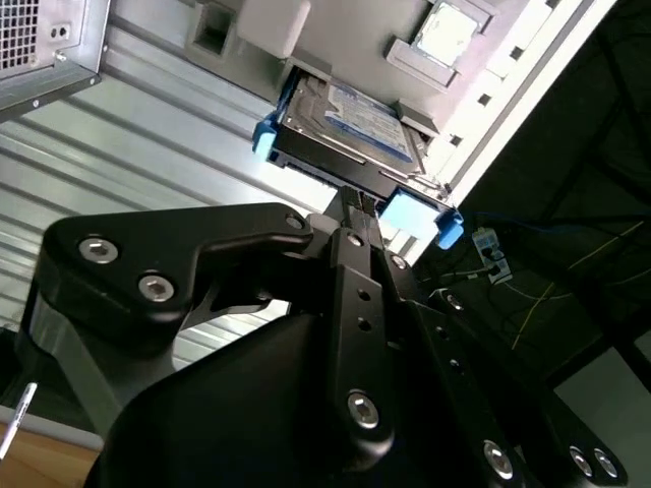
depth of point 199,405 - 61 mm
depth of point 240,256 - 100 mm
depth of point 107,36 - 318 mm
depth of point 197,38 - 283 mm
